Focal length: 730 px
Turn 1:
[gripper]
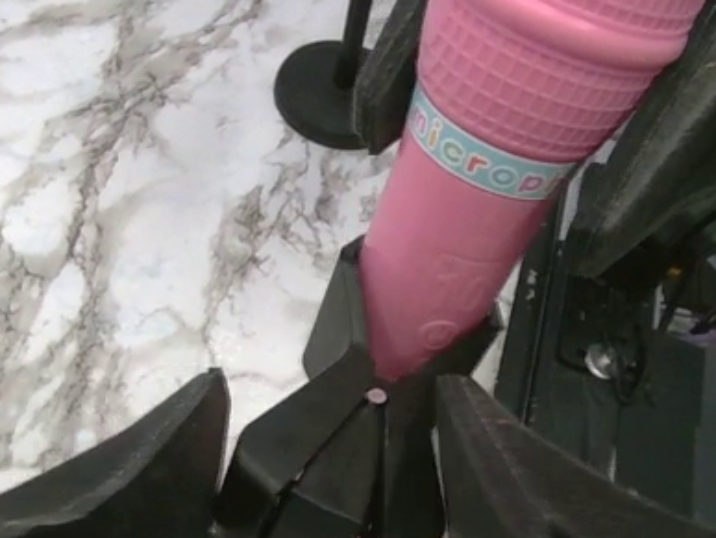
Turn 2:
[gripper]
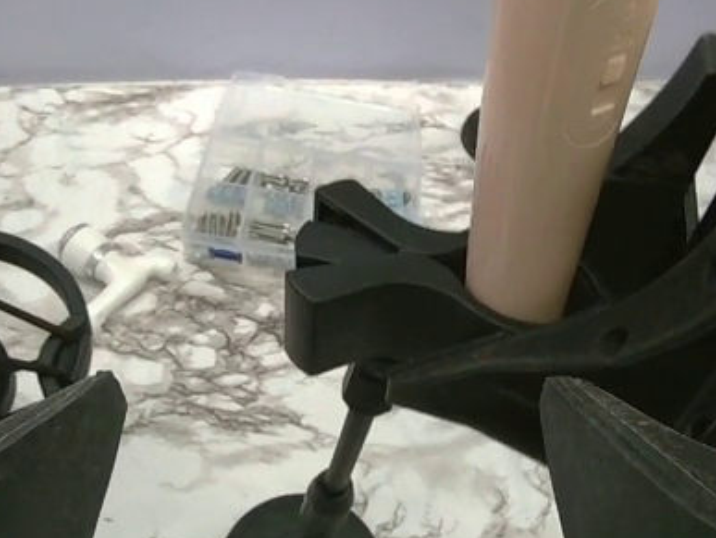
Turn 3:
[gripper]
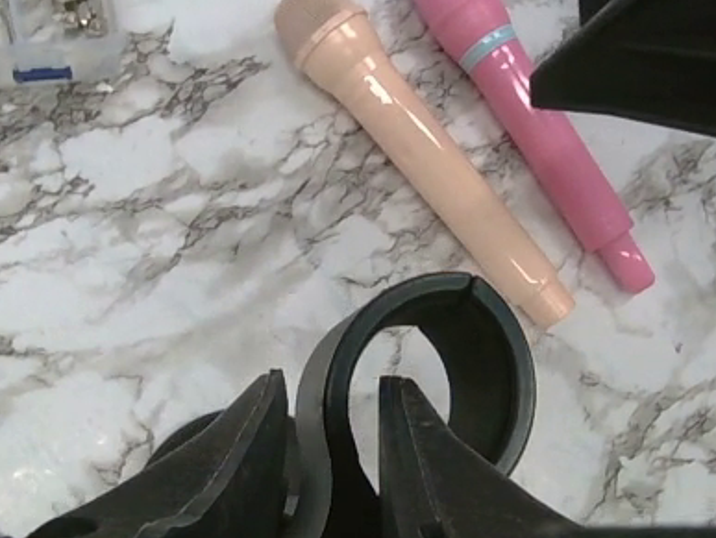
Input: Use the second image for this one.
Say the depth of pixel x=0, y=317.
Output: Looks like 559 millimeters.
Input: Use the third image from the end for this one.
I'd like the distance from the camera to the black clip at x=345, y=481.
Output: I'd estimate 126 millimeters.
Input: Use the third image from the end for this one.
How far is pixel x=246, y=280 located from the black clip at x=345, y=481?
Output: That's roughly 390 millimeters.
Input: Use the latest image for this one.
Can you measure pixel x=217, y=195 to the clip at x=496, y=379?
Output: Close to 266 millimeters.
